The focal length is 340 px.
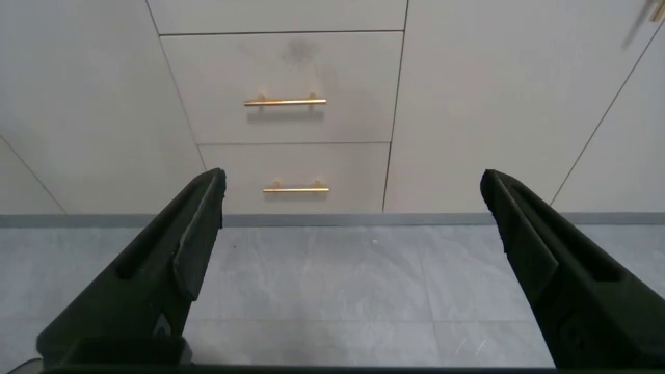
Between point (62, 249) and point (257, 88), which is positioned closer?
point (257, 88)

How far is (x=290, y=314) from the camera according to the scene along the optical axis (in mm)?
761

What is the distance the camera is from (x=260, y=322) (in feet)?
2.462

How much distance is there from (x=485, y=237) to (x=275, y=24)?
0.729 m

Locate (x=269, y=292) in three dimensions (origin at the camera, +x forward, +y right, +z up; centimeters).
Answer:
(80.1, -14.3, -25.2)

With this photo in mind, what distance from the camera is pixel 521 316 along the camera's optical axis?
2.439ft

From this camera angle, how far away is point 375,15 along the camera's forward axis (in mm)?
518

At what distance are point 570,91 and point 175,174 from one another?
81.5cm

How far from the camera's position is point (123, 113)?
2.128ft

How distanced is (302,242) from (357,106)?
0.419 metres

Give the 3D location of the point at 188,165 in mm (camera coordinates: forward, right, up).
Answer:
(740, -310, 45)

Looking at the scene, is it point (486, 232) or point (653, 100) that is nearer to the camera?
point (653, 100)

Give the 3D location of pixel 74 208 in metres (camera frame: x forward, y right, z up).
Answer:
(0.848, -0.647, -0.056)

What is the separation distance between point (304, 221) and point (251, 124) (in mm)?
356

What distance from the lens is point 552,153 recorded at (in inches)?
28.06

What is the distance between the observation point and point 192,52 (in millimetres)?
564

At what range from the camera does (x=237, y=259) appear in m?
0.875

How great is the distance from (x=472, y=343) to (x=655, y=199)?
588 millimetres

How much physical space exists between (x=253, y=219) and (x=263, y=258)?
0.121m

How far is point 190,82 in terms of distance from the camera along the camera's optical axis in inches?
23.67

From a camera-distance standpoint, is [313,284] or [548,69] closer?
[548,69]
